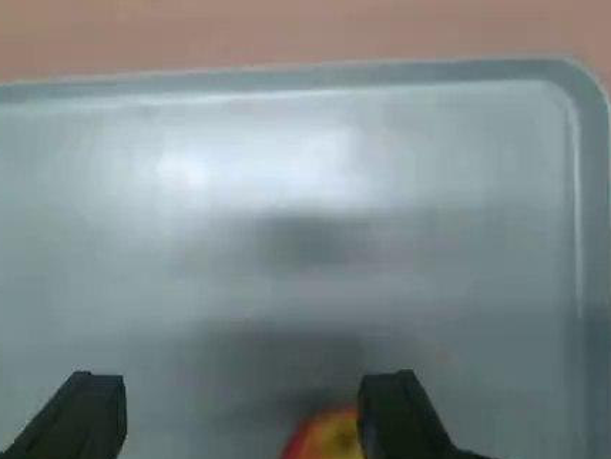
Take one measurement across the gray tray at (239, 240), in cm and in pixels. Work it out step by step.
Physical size ≈ 20.2 cm
Opposite edges: (257, 69), (276, 458)
Size in pixels = √((276 − 257)² + (458 − 69)²) = 389 px
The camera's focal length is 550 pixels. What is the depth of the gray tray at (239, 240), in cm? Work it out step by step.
Depth = focal length × physical size ÷ size in pixels = 550 × 20.2 ÷ 389 = 28.6 cm
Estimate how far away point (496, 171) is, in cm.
27.9
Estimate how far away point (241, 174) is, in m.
0.286
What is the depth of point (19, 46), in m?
0.289
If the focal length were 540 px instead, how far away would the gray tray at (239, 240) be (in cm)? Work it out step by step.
Depth = focal length × physical size ÷ size in pixels = 540 × 20.2 ÷ 389 = 28.0 cm
